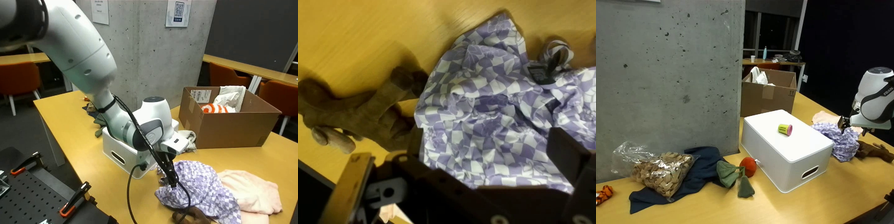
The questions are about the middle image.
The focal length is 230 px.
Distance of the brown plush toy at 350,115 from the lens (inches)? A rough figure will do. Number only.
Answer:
11
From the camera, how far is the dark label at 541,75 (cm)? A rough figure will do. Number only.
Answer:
23
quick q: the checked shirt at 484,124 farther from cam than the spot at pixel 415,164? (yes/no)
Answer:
Yes.
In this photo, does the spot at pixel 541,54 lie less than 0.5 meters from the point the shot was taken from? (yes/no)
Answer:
Yes.
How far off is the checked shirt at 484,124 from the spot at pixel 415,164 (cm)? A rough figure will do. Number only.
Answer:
13
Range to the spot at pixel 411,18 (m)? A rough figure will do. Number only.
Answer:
0.26
